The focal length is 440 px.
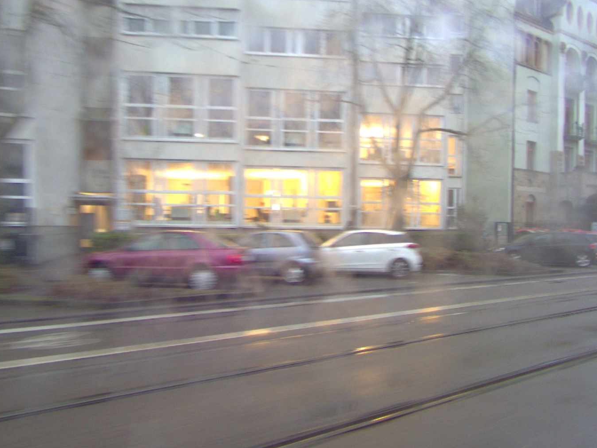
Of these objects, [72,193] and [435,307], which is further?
[72,193]

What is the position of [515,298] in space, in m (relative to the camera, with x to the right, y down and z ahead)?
(4.54, 1.50, 9.74)

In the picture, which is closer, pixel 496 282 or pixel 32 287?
pixel 32 287

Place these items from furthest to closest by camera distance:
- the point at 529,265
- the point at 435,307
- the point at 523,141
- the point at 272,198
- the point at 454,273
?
the point at 523,141, the point at 272,198, the point at 529,265, the point at 454,273, the point at 435,307

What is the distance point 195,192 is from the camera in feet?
64.0

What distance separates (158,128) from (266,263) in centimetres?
1038

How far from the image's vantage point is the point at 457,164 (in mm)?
33629

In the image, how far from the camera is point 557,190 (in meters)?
33.8

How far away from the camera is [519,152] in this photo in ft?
106

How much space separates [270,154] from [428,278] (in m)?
11.2

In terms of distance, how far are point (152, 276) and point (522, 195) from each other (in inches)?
1175

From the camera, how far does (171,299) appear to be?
26.9 feet

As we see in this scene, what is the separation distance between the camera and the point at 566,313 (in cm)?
815

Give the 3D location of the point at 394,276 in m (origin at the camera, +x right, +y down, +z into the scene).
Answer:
(2.85, 1.51, 13.48)

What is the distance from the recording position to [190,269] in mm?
9887

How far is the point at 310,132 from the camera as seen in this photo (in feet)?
86.9

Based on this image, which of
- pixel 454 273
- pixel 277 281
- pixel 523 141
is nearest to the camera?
pixel 277 281

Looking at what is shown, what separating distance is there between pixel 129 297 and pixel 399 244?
8582mm

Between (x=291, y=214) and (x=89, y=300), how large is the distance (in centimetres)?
1519

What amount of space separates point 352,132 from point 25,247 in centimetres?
1855

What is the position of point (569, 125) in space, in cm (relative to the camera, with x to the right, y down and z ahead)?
(2048, -721, 3556)

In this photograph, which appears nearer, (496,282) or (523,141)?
(496,282)

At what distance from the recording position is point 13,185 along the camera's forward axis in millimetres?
14573
